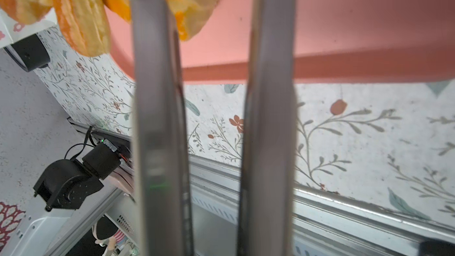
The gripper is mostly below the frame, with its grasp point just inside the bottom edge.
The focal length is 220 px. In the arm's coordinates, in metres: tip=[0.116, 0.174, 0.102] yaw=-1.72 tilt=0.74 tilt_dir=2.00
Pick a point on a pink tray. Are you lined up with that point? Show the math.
Pink tray: at (413, 8)
Spot straight below the gripper: (298, 117)
Error right in the image ≈ 0.025 m
Error up in the image ≈ 0.071 m
Image right, in the arm's axes = (cos(yaw), sin(yaw)) = (cos(-1.72), sin(-1.72)) = (-0.149, -0.989)
Image up, in the arm's axes = (-sin(yaw), cos(yaw)) = (0.989, -0.149)
Move = error right × image right + error up × image up = 0.025 × (-0.149, -0.989) + 0.071 × (0.989, -0.149) = (0.066, -0.035) m
Target = tip + move = (0.116, 0.174) + (0.066, -0.035) = (0.182, 0.139) m
Length of the move = √(0.066² + (-0.035)²) = 0.075 m
Lined up (within 0.02 m)? 0.075 ≥ 0.02, so no
